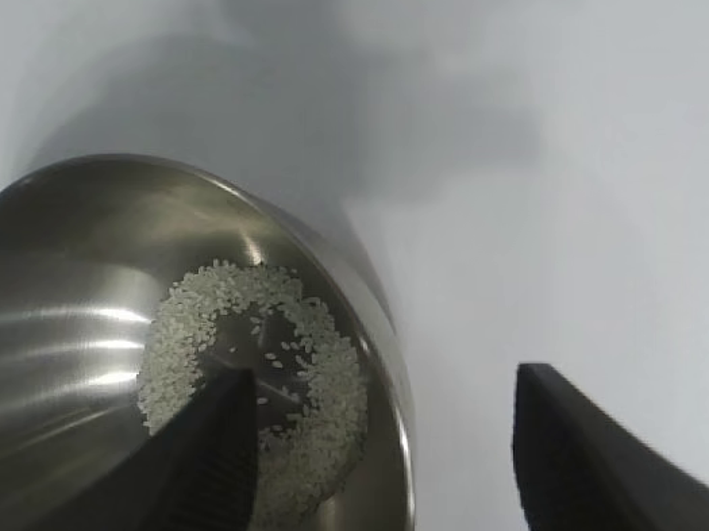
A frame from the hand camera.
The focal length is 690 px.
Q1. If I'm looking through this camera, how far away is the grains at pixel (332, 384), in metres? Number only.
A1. 0.300

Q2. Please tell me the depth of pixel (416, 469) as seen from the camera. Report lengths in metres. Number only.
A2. 0.296

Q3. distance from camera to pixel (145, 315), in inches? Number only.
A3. 12.2

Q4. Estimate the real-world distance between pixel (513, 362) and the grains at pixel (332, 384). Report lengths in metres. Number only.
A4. 0.077

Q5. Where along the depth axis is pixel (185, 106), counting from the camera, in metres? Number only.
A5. 0.315

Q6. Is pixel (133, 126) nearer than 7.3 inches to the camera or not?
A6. Nope.

